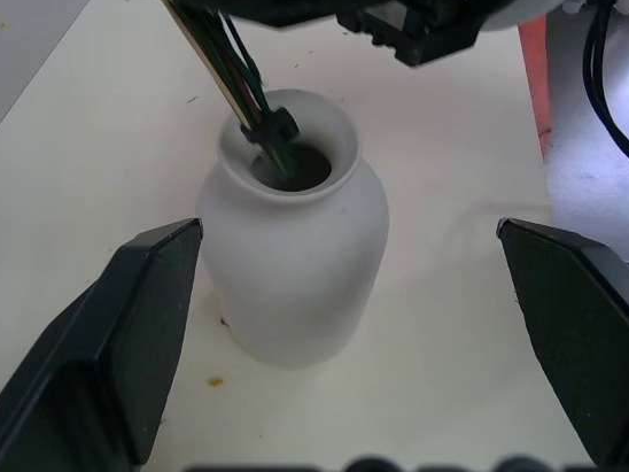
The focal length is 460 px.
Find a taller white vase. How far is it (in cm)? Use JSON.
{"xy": [290, 258], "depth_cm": 15.2}
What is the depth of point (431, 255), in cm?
27.5
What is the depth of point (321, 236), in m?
0.151
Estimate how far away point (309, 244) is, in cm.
15.1
